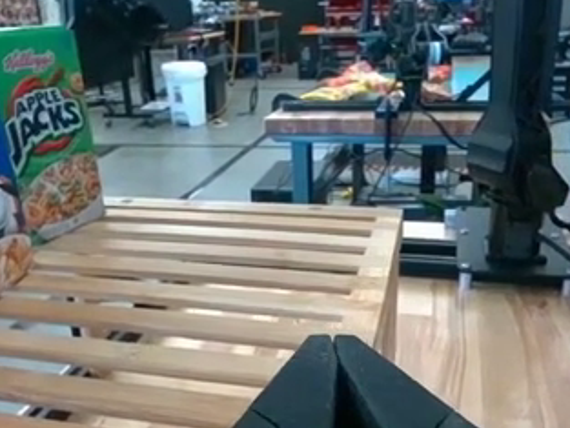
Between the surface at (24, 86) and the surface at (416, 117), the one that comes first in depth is the surface at (24, 86).
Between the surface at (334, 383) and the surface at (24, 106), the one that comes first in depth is the surface at (334, 383).
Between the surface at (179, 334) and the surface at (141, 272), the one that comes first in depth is the surface at (179, 334).
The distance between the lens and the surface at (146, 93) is five hundred ninety-eight centimetres.
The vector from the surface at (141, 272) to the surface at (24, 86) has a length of twelve centimetres.
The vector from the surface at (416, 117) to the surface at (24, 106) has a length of one hundred forty-four centimetres.
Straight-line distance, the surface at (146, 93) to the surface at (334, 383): six hundred eighteen centimetres.
